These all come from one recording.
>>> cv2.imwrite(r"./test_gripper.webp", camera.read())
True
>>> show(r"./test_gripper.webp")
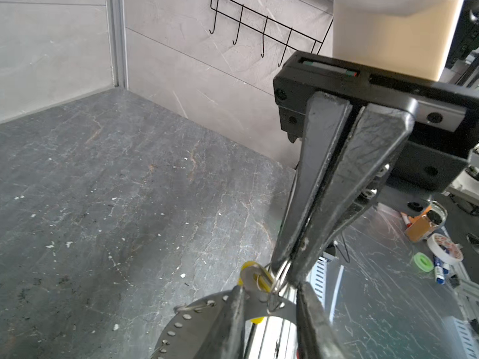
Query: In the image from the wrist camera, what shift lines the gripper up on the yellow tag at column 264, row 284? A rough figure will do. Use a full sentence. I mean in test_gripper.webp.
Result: For a straight-on approach to the yellow tag at column 264, row 284, shift the end effector 2 mm to the left and 3 mm up.
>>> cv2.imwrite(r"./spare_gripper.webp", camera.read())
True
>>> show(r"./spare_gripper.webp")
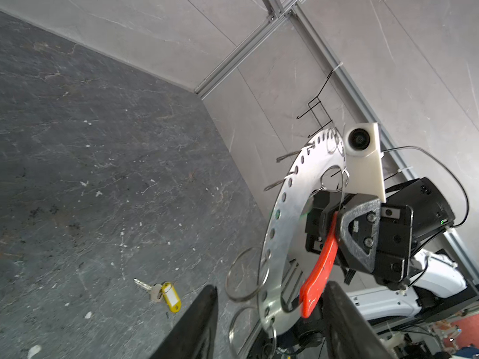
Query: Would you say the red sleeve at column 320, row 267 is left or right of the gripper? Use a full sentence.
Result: The red sleeve at column 320, row 267 lies to the gripper's right.
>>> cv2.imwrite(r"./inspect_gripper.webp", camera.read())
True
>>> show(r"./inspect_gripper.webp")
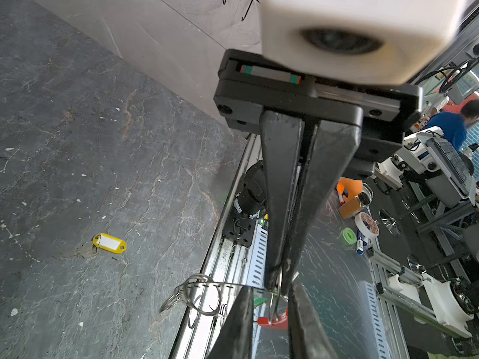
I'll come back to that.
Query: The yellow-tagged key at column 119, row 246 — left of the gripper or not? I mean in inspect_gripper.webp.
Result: yes
